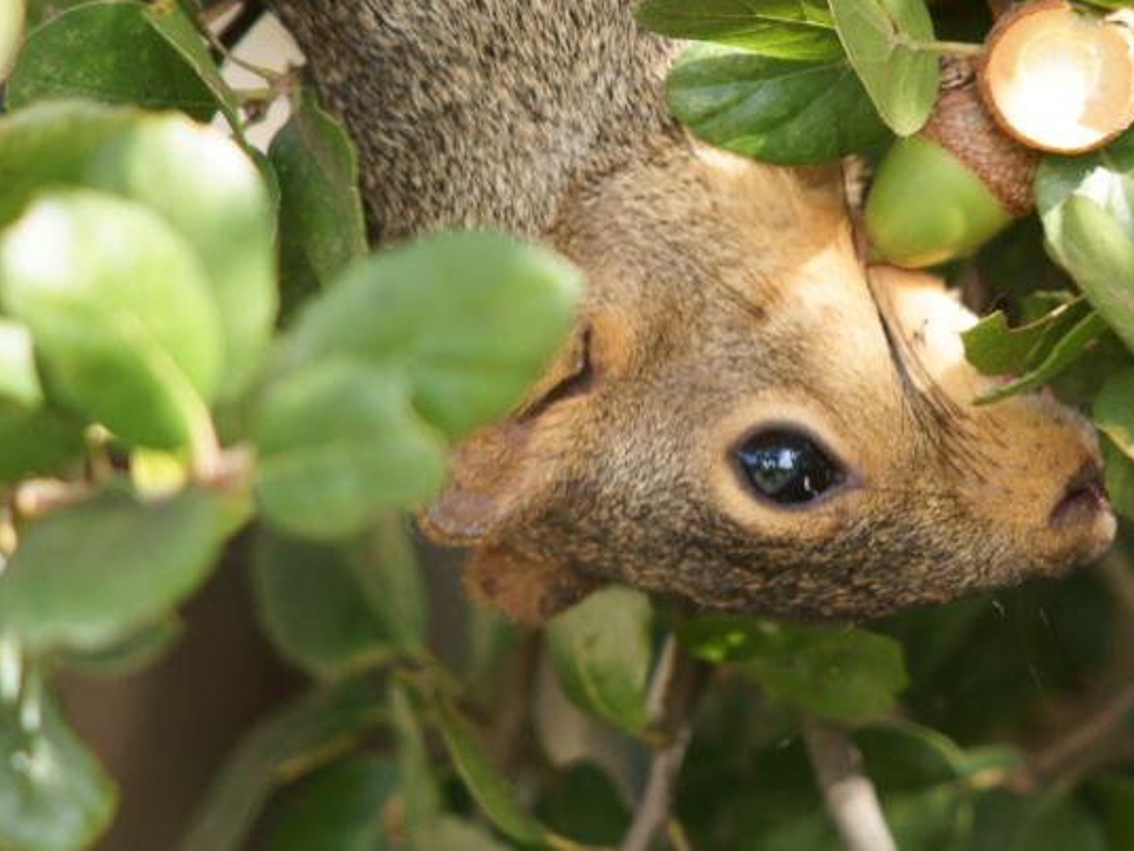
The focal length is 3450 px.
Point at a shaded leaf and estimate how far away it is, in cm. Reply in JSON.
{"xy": [108, 566], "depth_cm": 27.3}
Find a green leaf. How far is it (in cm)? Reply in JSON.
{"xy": [446, 322], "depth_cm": 27.4}
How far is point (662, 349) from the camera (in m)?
0.414
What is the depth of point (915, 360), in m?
0.398
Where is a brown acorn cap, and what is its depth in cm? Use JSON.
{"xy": [1061, 74], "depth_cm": 35.9}
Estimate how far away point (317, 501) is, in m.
0.271
